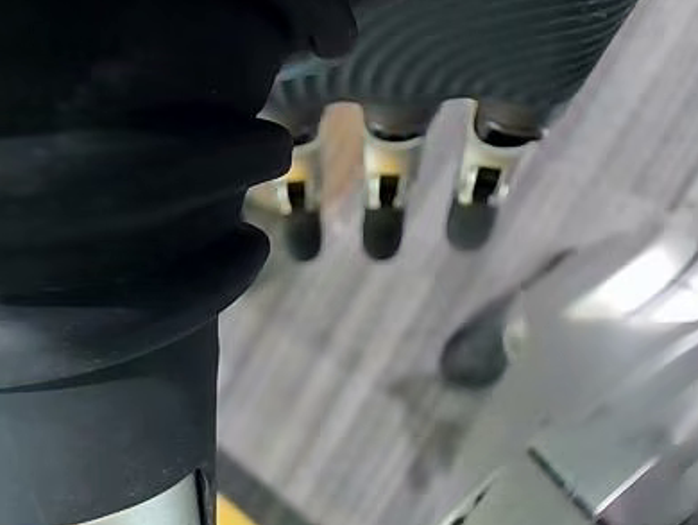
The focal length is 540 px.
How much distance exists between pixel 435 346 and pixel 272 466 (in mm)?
237

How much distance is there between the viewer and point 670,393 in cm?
12.9

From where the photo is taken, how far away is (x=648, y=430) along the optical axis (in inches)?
4.94

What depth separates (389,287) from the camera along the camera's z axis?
23.99 inches

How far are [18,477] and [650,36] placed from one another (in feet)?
2.173

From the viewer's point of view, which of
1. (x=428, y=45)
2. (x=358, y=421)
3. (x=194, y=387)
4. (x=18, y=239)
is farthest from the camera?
(x=358, y=421)

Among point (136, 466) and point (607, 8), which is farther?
point (607, 8)

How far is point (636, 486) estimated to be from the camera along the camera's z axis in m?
0.117

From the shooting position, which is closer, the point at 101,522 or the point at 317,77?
the point at 101,522

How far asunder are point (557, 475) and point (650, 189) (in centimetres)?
50.8

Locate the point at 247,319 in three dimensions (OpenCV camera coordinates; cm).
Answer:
(-12.2, 7.0, 64.3)

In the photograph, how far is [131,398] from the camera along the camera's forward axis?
0.211 ft

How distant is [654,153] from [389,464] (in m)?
0.414

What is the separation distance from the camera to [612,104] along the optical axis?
1.903ft

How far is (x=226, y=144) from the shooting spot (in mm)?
62

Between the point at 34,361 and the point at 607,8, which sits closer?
the point at 34,361

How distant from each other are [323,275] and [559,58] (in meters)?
0.515

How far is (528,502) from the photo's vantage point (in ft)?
0.427

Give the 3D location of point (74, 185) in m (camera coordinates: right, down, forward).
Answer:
(-0.026, -0.007, 0.051)

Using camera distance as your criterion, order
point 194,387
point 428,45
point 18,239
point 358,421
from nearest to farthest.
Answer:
point 18,239 < point 194,387 < point 428,45 < point 358,421

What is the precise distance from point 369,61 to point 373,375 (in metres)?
0.524

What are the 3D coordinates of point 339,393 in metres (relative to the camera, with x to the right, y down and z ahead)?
(-0.011, 0.151, 0.608)

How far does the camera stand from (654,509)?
0.112 meters
